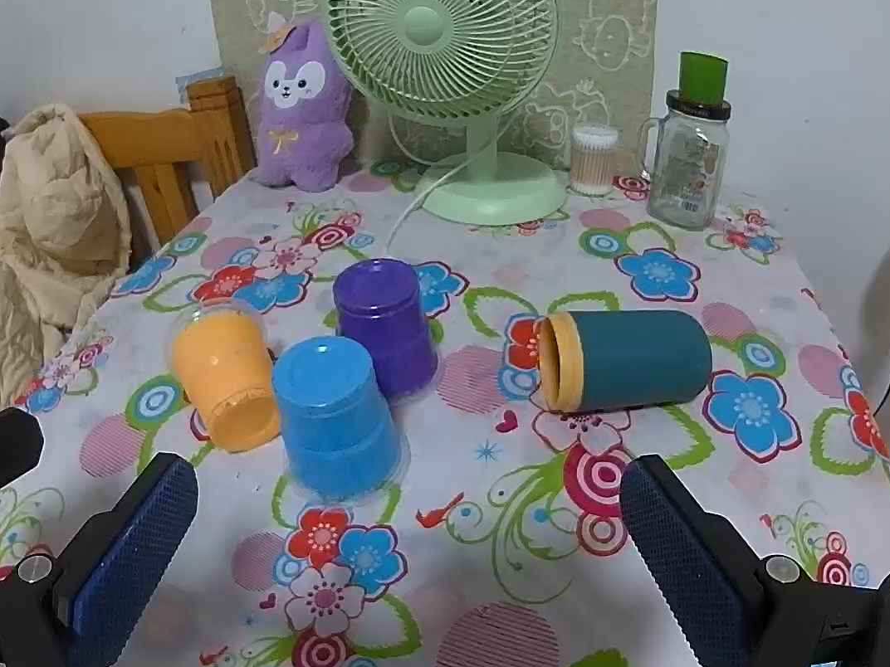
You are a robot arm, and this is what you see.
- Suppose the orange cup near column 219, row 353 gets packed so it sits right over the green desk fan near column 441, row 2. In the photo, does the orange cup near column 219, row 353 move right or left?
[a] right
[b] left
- [a] right
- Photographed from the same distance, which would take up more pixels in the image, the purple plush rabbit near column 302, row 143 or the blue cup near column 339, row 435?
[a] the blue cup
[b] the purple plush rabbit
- [b] the purple plush rabbit
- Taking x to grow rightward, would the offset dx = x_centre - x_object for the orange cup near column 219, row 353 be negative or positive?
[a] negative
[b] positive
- [b] positive
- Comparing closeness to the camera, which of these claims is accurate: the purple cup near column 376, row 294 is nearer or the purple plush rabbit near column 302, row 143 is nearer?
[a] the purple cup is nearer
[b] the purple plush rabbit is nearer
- [a] the purple cup is nearer
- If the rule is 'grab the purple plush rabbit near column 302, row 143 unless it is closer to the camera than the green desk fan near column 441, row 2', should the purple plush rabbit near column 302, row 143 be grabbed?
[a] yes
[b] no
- [a] yes
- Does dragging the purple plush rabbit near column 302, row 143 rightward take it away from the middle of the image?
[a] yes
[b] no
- [b] no
